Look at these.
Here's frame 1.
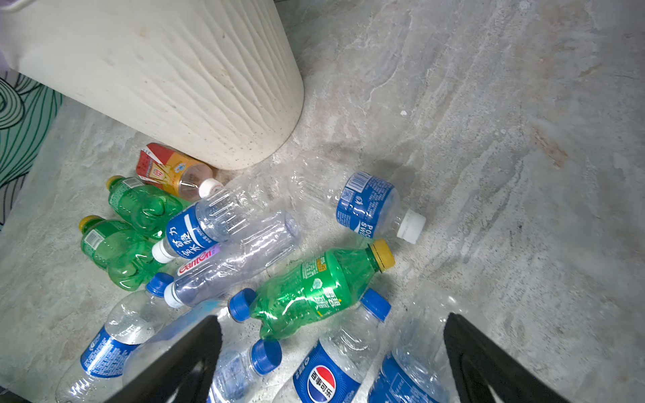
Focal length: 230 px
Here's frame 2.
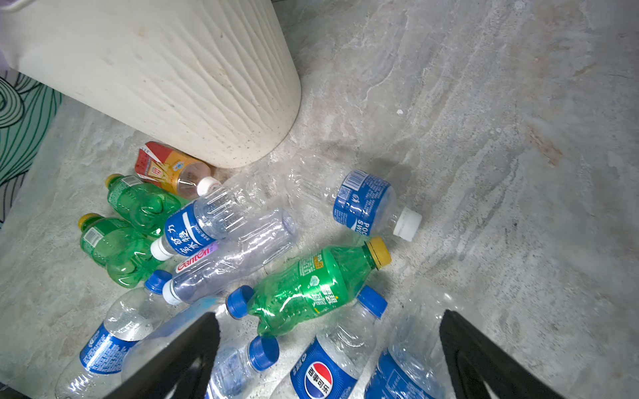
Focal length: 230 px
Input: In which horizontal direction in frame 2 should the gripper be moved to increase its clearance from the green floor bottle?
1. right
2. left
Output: 1.
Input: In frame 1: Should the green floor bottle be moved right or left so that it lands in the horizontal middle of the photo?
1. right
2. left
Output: 1.
